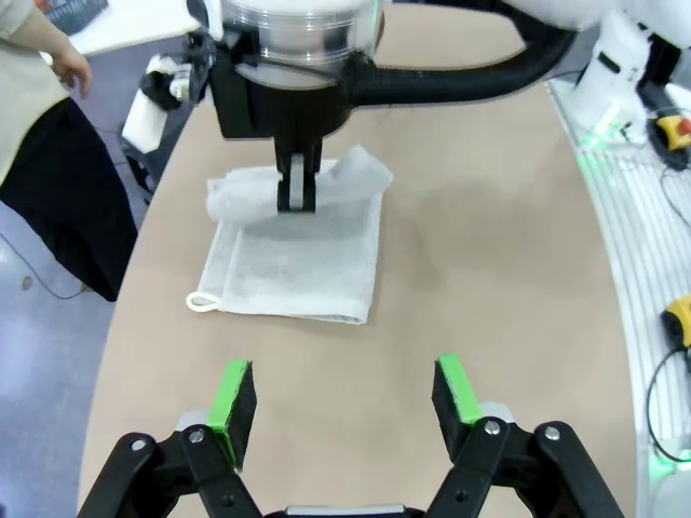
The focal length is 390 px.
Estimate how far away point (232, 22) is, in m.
0.164
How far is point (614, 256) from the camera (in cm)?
57.2
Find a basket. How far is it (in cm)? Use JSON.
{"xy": [70, 15], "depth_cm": 77.8}
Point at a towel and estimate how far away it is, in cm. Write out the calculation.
Location: (288, 264)
Edge pixels: (219, 224), (378, 236)
Apparent size = √((378 − 219)² + (236 − 224)²) = 159 px
Real size ≈ 18.8 cm
Distance from the camera = focal length × real size ÷ apparent size = 390 × 18.8 ÷ 159 = 46.1 cm
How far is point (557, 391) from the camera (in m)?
0.344
